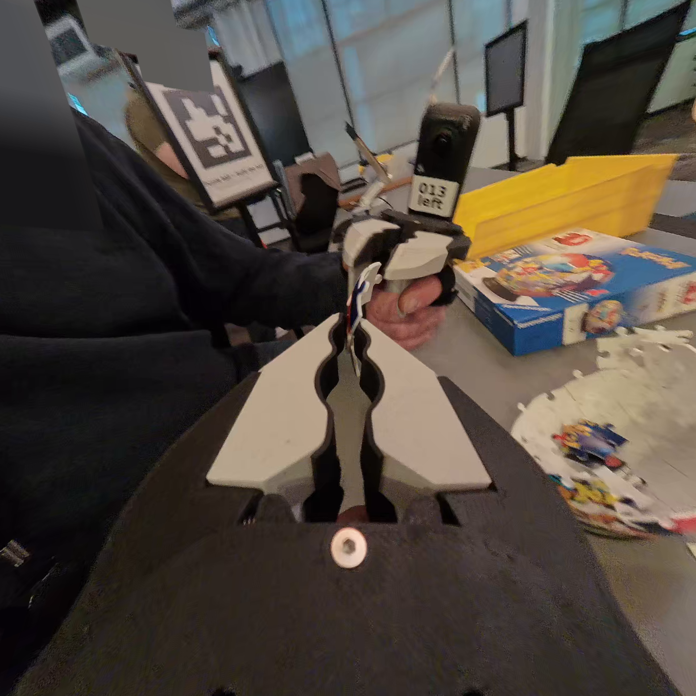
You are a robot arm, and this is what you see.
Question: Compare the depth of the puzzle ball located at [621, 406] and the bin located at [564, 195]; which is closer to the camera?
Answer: The puzzle ball.

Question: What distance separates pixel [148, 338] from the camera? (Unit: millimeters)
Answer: 276 mm.

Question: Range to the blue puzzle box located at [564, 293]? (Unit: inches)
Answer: 12.4 in.

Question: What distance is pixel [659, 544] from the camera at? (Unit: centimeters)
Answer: 17.2 cm.

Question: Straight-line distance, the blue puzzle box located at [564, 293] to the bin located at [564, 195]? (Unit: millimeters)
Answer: 203 mm.

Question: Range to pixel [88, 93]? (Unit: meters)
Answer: 3.772 m.

